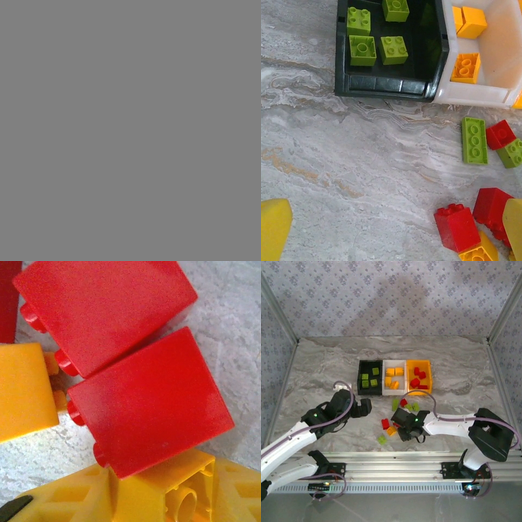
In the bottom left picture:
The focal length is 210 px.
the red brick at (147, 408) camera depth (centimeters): 6.0
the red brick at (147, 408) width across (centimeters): 3.7
